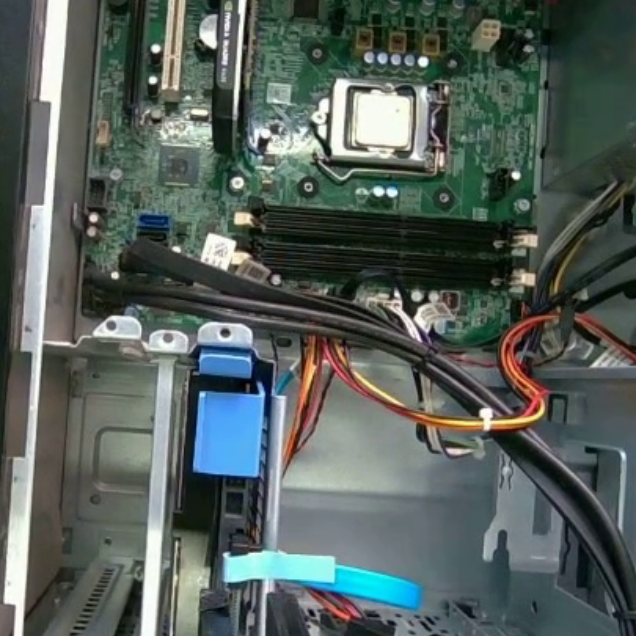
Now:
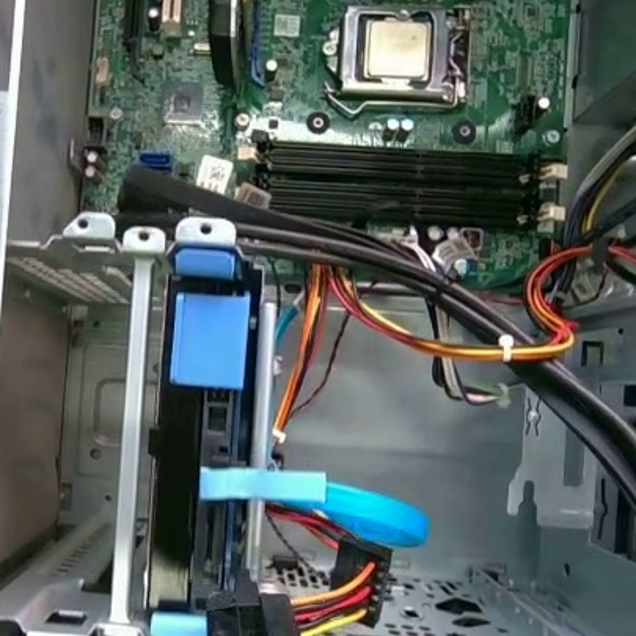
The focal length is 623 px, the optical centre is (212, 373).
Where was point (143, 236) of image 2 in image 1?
[168, 338]
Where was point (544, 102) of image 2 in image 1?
[516, 175]
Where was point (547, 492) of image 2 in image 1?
[518, 540]
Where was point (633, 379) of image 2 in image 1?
[595, 442]
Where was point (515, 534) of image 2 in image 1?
[488, 571]
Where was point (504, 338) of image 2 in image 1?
[485, 411]
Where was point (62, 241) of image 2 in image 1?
[91, 339]
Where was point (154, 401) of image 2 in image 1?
[177, 486]
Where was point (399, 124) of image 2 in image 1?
[384, 191]
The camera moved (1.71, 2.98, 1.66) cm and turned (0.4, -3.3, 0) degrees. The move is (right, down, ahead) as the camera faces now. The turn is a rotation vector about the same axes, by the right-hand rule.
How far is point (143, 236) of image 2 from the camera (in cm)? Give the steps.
Match in image 1: (168, 338)
Lens distortion: small
Corrected for the turn = (168, 338) rotated by (-0.4, 3.3, 0) degrees = (204, 342)
Shift in y = 342 - 236 = 106 px
Pixels from centre = 342 - 373 = -31 px
Depth = (focal length × move down - pixels from centre × move ahead) / shift = (623 × 2.98 - (-31) × 1.66) / 106 = (1856.54 - (-51.46)) / 106 = 1908 / 106 = 18.0 cm
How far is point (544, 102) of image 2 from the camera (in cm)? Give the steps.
Match in image 1: (516, 175)
Lens distortion: small
Corrected for the turn = (516, 175) rotated by (-0.4, 3.3, 0) degrees = (561, 174)
Shift in y = 174 - 102 = 72 px
Pixels from centre = 174 - 373 = -199 px
Depth = (focal length × move down - pixels from centre × move ahead) / shift = (623 × 2.98 - (-199) × 1.66) / 72 = (1856.54 - (-330.34)) / 72 = 2186.88 / 72 = 30.4 cm
